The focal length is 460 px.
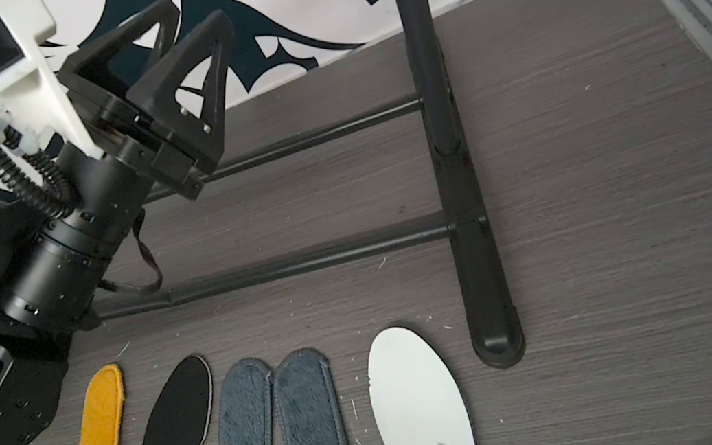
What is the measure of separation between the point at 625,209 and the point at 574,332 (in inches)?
4.37

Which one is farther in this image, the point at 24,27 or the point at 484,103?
the point at 484,103

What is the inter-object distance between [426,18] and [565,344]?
0.858 feet

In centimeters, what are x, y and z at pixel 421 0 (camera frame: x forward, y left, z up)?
(32.2, -4.2, 14.2)

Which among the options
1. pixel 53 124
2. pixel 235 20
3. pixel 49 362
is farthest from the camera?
pixel 235 20

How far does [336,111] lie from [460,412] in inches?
14.30

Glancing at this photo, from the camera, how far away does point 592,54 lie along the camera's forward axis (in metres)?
0.509

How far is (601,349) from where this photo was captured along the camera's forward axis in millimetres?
391

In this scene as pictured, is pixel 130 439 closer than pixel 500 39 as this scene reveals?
Yes

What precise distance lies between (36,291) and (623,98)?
511mm

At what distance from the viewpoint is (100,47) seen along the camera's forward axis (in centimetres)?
26.9

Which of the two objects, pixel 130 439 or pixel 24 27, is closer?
pixel 24 27

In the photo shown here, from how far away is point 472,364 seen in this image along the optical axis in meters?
0.414

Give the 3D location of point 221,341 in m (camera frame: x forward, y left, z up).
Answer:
(0.508, 0.155, -0.125)

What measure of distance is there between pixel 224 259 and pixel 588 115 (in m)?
0.416

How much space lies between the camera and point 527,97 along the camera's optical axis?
1.682 ft

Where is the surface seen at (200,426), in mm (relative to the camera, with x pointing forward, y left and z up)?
(464, 163, -196)

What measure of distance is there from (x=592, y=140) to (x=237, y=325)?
399 mm

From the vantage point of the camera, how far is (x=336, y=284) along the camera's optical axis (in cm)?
49.2

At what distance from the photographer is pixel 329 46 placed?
26.13 inches

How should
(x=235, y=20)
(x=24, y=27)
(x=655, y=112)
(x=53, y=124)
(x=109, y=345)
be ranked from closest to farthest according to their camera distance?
(x=24, y=27), (x=53, y=124), (x=655, y=112), (x=109, y=345), (x=235, y=20)

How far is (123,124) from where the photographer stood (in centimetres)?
24.3

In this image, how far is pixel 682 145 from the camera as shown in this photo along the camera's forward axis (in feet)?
1.445
